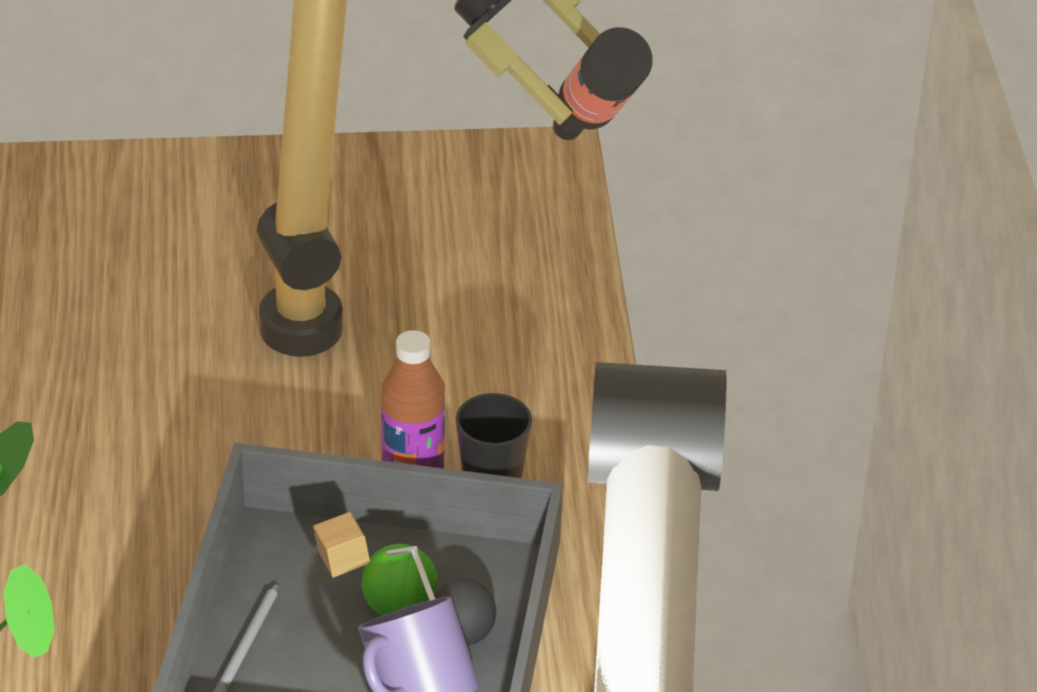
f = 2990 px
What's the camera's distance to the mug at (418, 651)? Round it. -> It's 8 feet away.
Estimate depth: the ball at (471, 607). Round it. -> Approximately 8 feet.
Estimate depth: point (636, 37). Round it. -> Point (636, 37) sits about 9 feet away.
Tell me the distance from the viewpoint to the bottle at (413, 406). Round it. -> Close to 9 feet.
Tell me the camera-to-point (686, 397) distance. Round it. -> 7 feet, roughly.
